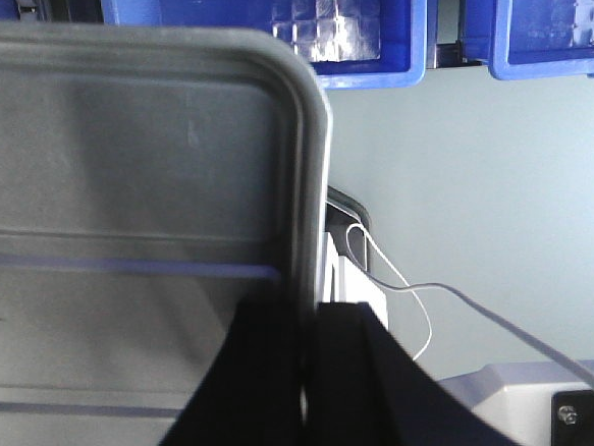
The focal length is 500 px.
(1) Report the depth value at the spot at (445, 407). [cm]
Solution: about 8.1 centimetres
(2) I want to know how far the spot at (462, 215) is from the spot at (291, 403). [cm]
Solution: about 96.7 centimetres
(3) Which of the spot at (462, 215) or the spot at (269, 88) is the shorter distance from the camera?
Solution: the spot at (269, 88)
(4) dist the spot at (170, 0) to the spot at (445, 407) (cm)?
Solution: about 79.9 centimetres
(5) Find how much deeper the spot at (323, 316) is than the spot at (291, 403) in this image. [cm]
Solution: about 3.2 centimetres
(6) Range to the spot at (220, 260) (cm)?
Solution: about 12.5 centimetres
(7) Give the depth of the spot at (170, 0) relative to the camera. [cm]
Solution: about 75.9 centimetres
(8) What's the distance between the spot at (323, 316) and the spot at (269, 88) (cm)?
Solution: about 5.3 centimetres
